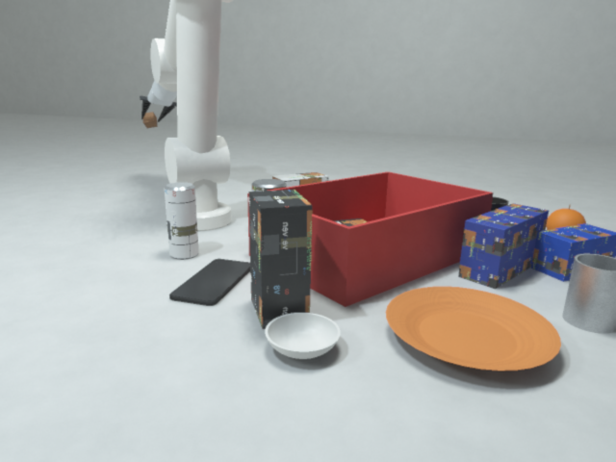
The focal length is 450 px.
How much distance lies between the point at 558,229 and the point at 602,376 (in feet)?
1.17

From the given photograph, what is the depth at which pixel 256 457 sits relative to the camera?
15.35 inches

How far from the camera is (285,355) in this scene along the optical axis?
53.7cm

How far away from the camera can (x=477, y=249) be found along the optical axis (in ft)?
2.40

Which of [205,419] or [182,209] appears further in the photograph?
[182,209]

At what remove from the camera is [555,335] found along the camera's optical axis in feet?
1.80

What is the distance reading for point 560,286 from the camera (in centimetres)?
74.0

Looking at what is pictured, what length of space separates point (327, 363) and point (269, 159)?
1500 millimetres

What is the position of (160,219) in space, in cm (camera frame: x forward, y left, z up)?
(105.8, 34.7, 2.6)

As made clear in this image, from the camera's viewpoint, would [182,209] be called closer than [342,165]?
Yes

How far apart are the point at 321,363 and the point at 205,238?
0.49 meters

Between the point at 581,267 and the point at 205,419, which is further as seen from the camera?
the point at 581,267

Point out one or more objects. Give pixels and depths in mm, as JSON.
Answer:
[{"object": "plate", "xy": [473, 328], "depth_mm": 597}, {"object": "can", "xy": [181, 220], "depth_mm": 796}, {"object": "bowl", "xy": [302, 335], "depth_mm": 574}, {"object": "box", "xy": [568, 244], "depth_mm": 740}]

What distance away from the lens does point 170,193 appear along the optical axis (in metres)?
0.78

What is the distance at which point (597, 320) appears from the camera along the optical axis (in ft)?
1.95

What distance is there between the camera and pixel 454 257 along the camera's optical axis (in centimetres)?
82.0

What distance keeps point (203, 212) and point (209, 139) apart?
0.530ft

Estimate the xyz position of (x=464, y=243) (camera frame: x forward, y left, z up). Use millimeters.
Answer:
(748, -259, -22)
